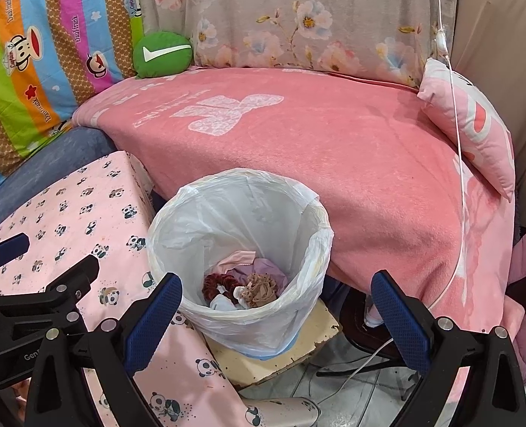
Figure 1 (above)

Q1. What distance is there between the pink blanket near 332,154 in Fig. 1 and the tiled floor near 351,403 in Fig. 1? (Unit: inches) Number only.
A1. 35.0

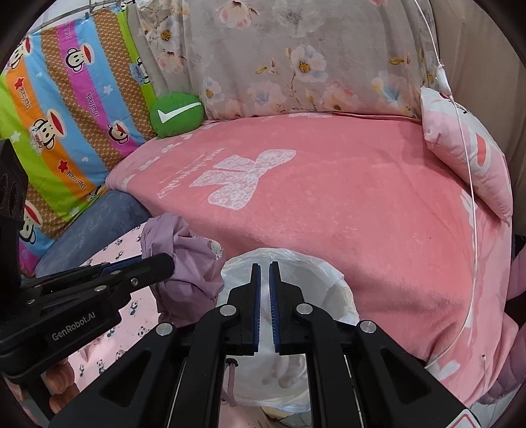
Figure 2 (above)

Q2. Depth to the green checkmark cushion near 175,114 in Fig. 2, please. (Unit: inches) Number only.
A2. 39.7

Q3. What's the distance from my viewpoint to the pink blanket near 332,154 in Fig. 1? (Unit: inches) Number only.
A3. 14.8

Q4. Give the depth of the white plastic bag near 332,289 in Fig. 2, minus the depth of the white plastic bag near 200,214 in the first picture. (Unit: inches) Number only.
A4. -4.5

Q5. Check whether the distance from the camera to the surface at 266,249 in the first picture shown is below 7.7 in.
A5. no

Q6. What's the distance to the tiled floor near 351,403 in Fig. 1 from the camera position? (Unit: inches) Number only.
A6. 24.6

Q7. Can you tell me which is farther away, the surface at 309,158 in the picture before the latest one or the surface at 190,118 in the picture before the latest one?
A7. surface at 190,118 in the picture before the latest one

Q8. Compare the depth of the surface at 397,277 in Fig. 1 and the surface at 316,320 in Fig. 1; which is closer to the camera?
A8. surface at 397,277 in Fig. 1

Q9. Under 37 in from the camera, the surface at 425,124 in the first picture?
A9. yes

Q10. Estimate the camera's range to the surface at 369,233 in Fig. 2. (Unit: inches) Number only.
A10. 11.6

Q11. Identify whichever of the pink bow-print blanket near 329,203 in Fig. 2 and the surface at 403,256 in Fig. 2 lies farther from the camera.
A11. pink bow-print blanket near 329,203 in Fig. 2

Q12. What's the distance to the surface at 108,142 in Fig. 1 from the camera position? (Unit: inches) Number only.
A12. 28.5

